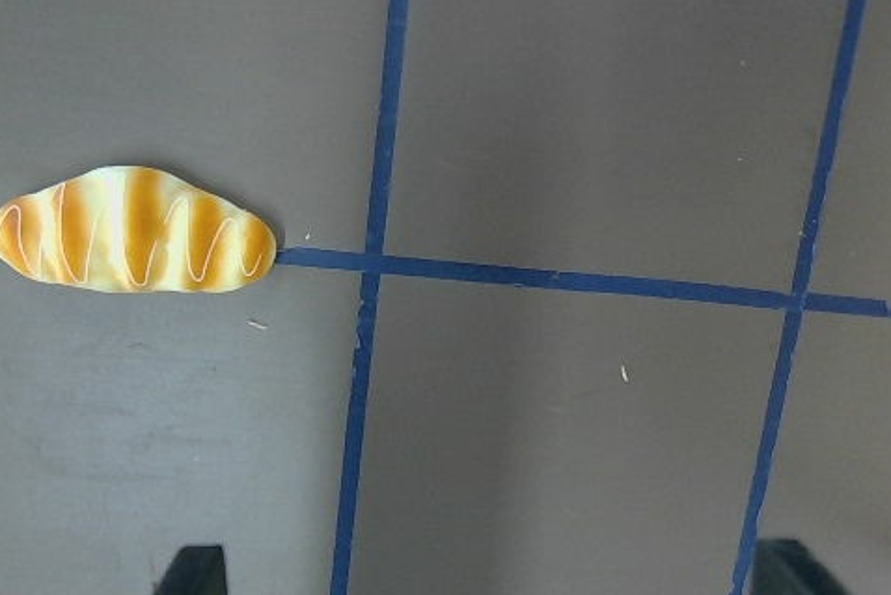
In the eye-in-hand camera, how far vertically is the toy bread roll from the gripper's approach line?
up: 4.2 cm

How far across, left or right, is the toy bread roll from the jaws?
left: 15.5 cm

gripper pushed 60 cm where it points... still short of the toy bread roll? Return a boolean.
false

